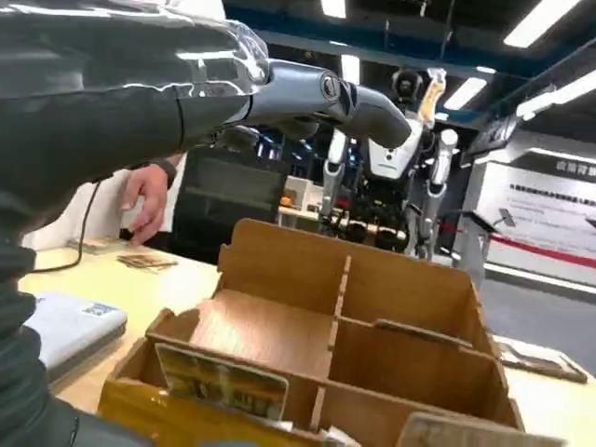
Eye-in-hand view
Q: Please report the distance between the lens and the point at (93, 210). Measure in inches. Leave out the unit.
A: 26.1
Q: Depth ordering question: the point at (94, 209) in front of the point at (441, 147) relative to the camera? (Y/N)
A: Y
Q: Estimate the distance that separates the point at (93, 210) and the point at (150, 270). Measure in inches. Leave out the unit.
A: 6.5
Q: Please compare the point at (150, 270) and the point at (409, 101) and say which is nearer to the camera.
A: point at (150, 270)
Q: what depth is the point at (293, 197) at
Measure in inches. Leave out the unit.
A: 126.1
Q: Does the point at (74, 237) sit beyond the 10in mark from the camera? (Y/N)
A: Y
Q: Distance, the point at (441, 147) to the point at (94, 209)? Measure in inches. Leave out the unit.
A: 71.9
